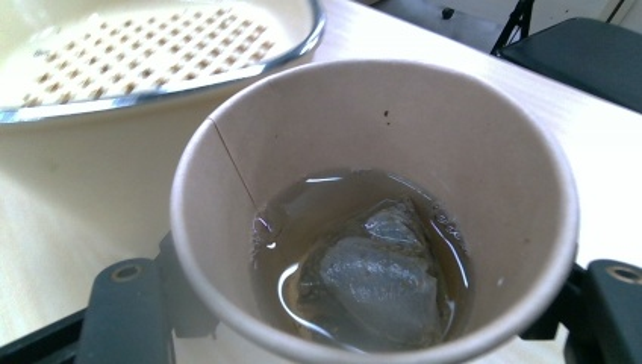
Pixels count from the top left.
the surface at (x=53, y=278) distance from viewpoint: 19.2 centimetres
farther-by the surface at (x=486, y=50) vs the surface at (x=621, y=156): 139.9 centimetres
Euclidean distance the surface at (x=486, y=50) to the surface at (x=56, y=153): 192.4 centimetres
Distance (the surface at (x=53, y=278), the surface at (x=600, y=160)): 38.8 centimetres
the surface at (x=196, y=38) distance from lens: 16.8 centimetres
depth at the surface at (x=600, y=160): 25.5 centimetres
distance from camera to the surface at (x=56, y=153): 9.9 centimetres
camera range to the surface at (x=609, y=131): 27.6 centimetres
